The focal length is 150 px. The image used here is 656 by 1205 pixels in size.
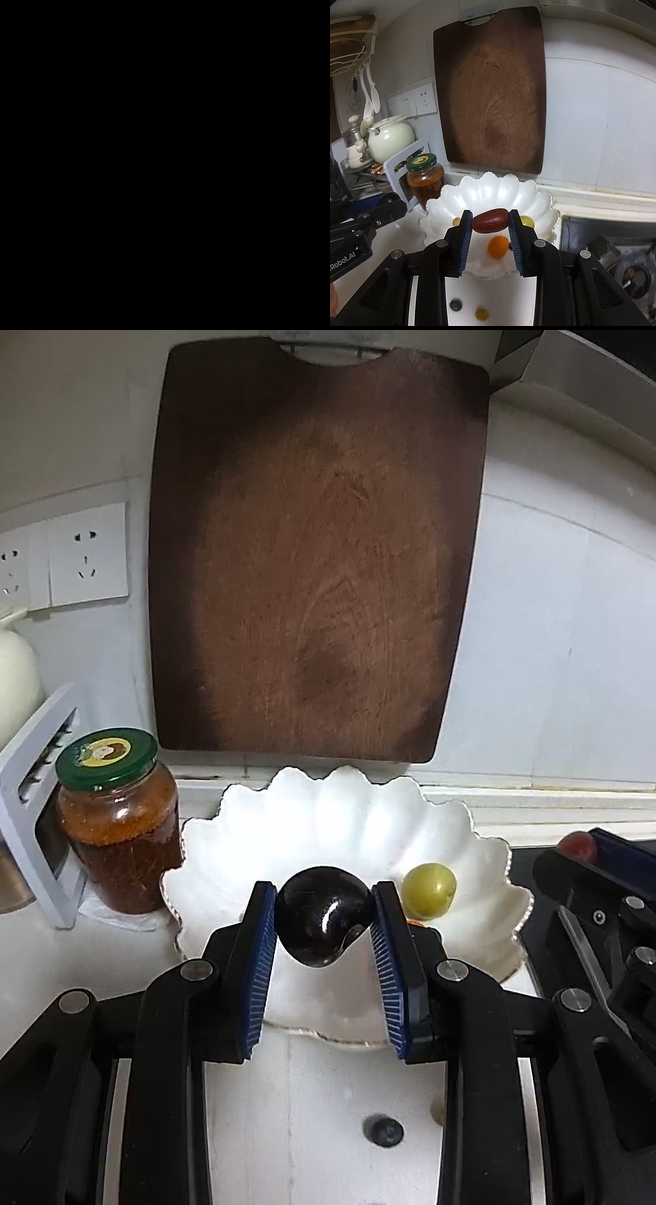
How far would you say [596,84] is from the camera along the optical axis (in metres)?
0.240

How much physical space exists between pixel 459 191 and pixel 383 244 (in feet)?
0.852

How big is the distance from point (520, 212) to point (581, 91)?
0.314 meters

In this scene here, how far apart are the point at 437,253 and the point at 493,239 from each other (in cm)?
21.8

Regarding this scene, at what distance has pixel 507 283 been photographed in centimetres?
21.4

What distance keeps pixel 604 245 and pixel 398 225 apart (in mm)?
491

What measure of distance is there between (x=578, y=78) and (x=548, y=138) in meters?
0.158

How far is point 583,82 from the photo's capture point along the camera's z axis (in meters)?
0.252

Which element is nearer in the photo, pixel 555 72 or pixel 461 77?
pixel 555 72

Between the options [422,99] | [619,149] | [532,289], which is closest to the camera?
[532,289]

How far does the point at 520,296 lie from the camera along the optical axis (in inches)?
7.38

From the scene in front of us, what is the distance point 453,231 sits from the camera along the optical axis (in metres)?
0.086

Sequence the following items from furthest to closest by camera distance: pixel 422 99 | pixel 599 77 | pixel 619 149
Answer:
pixel 422 99
pixel 619 149
pixel 599 77

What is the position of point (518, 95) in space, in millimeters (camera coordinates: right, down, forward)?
(53, -138, 292)

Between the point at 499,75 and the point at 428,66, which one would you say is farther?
the point at 428,66

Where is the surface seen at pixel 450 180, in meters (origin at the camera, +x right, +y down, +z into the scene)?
(-0.143, 0.056, 0.501)

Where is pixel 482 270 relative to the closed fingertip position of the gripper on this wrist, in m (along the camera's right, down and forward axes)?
(-0.017, 0.144, 0.098)

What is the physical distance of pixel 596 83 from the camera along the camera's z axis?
24.0cm

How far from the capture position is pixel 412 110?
1.436 ft

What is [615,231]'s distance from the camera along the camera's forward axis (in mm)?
258

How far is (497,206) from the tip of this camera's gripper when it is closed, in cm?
27.4

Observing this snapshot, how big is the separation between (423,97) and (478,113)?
0.205 meters

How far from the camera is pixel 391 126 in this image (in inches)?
14.24

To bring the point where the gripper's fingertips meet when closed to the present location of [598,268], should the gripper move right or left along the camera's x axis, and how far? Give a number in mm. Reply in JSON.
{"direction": "right", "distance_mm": 50}

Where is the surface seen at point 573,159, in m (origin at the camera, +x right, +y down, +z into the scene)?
(0.195, -0.010, 0.339)

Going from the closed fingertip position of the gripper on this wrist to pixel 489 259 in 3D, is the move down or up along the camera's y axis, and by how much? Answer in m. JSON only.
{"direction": "down", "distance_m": 0.138}

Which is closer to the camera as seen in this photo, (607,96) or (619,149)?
(607,96)
